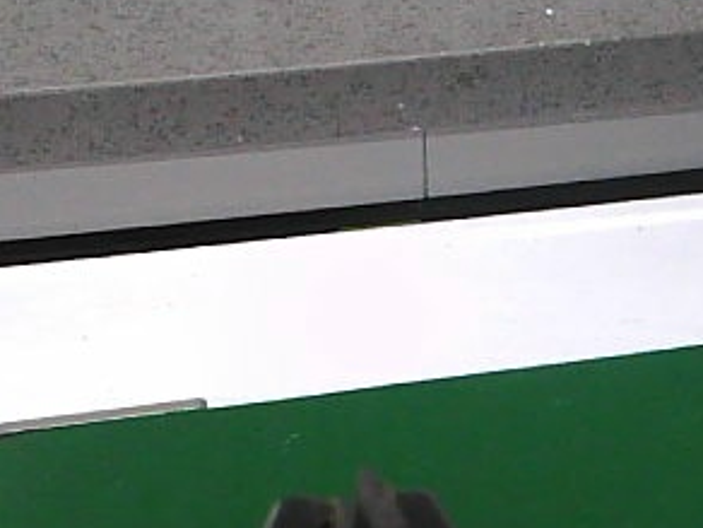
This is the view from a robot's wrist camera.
Find the depth of the surface at (605, 370). Roughly is fine.
Answer:
412mm.
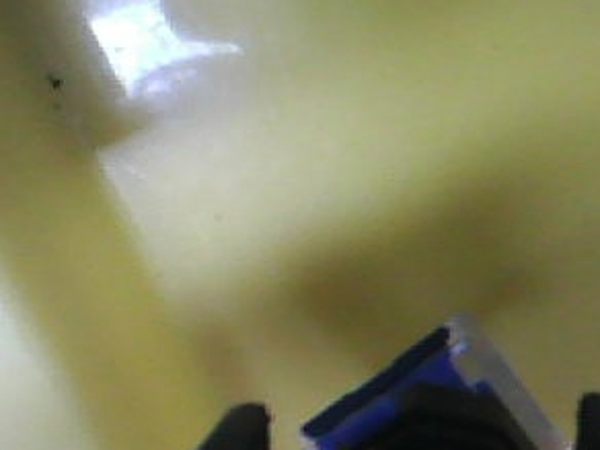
Find the depth of the surface at (346, 313). Roughly is fine.
Answer:
178mm.
